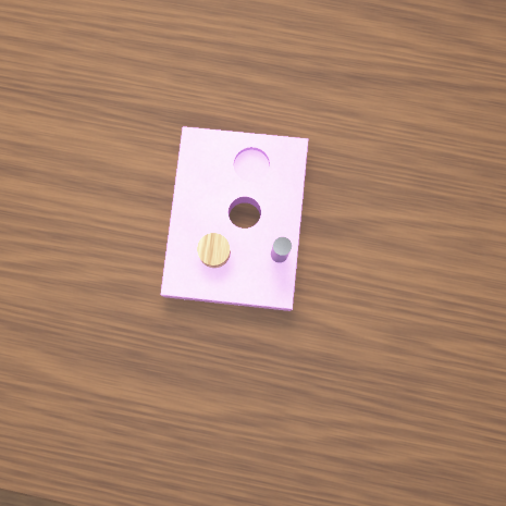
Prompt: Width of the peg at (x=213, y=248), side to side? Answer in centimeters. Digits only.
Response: 2.2

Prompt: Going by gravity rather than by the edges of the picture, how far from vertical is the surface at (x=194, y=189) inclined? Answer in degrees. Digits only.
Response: 90

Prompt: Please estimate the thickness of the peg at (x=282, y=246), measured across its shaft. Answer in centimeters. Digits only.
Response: 1.2

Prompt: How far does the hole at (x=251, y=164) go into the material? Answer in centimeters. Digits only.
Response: 0.6

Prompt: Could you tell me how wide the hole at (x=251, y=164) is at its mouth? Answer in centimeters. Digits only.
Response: 2.5

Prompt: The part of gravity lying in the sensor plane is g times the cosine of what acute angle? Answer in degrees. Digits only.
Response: 80

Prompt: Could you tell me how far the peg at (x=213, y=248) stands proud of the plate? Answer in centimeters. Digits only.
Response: 1.3

